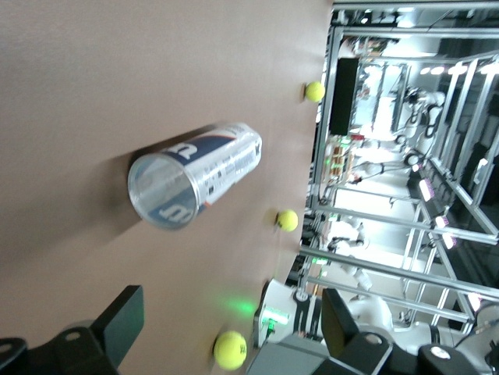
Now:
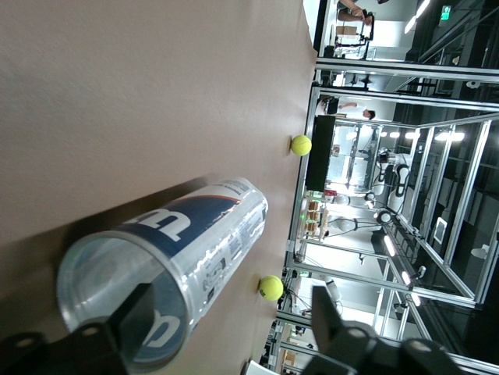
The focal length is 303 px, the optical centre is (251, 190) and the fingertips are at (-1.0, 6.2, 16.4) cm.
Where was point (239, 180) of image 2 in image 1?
[238, 125]
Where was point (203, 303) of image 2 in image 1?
[206, 193]
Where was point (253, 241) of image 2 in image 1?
[246, 166]
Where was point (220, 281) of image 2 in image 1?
[217, 184]
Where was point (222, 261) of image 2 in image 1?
[218, 172]
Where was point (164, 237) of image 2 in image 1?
[181, 156]
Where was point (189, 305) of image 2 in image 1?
[196, 193]
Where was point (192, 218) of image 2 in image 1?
[199, 147]
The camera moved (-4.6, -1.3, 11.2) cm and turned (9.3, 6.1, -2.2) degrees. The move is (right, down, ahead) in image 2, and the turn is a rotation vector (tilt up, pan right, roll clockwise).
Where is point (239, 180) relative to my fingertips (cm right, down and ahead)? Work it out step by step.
Same point in image 1: (238, 125)
Lens distortion: small
Corrected for the turn = (238, 125) rotated by (-9.3, -6.1, 2.2) degrees = (208, 174)
Shift in x = 208 − 239 = -31 px
Pixels from centre = 208 − 251 = -43 px
Depth = (focal length × move right − pixels from centre × move ahead) / shift = (303 × (-4.6) − (-43) × 11.2) / (-31) = (-1393.8 − (-481.6)) / (-31) = -912.2 / (-31) = 29.4 cm
Right of the camera = (x − centre x) × depth / focal length = (239 − 251) × 29.4 / 303 = -1.2 cm
Down from the camera = (y − centre y) × depth / focal length = (180 − 190) × 29.4 / 303 = -1.0 cm
From the fingertips = (right, down, depth) − fingertips = (-1.2, -1.0, 29.4) − (-1.0, 6.2, 16.4) = (-0.2, -7.2, 13.0) cm
Between the fingers? no
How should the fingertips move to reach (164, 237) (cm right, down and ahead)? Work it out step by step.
Same point in image 1: (181, 156)
Lens distortion: small
Corrected for the turn = (181, 156) rotated by (-9.3, -6.1, 2.2) degrees = (147, 202)
Shift in y = 202 − 237 = -35 px
Pixels from centre = 202 − 190 = 12 px
Depth = (focal length × move down − pixels from centre × move ahead) / shift = (303 × (-1.3) − 12 × 11.2) / (-35) = (-393.9 − 134.4) / (-35) = -528.3 / (-35) = 15.1 cm
Right of the camera = (x − centre x) × depth / focal length = (164 − 251) × 15.1 / 303 = -4.3 cm
Down from the camera = (y − centre y) × depth / focal length = (237 − 190) × 15.1 / 303 = 2.3 cm
From the fingertips = (right, down, depth) − fingertips = (-4.3, 2.3, 15.1) − (-1.0, 6.2, 16.4) = (-3.3, -3.9, -1.3) cm
Between the fingers? no
